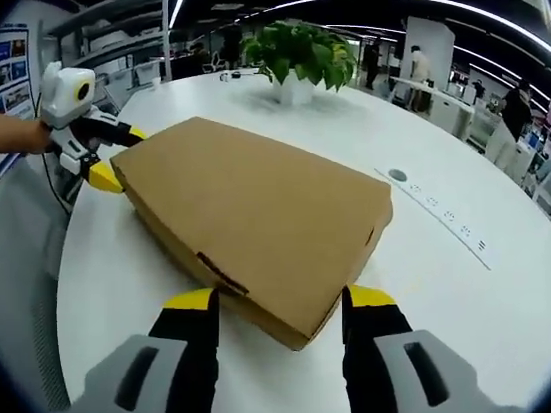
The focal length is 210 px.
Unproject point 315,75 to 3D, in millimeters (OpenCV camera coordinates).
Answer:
(116, -382, 524)

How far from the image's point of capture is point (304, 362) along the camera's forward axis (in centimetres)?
14.5

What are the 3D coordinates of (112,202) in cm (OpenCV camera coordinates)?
(-28.3, -0.3, 28.6)

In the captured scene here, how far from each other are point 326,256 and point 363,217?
0.148 feet

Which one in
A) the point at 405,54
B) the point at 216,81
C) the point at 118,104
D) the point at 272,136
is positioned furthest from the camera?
the point at 405,54

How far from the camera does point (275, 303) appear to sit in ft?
0.317

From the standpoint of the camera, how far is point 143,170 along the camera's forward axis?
0.186 m

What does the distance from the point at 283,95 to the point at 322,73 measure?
0.153 m

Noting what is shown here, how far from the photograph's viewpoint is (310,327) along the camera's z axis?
0.286 feet

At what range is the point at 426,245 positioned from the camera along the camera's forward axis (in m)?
0.233

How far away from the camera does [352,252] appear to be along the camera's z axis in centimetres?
12.0

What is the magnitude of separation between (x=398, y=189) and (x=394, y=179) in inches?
1.21

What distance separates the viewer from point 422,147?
461 mm

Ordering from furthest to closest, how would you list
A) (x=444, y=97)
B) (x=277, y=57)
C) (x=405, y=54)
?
1. (x=405, y=54)
2. (x=444, y=97)
3. (x=277, y=57)

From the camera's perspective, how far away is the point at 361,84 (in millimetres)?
4185

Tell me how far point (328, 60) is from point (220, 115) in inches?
13.89

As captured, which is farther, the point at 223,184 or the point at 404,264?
the point at 404,264

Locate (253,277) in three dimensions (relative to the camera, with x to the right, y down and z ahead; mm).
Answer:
(-12, 38, 107)

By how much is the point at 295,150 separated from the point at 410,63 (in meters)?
5.715

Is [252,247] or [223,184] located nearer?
[252,247]

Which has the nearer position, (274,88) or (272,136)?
(272,136)

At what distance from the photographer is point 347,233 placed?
0.130 m

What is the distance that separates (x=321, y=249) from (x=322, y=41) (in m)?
0.617
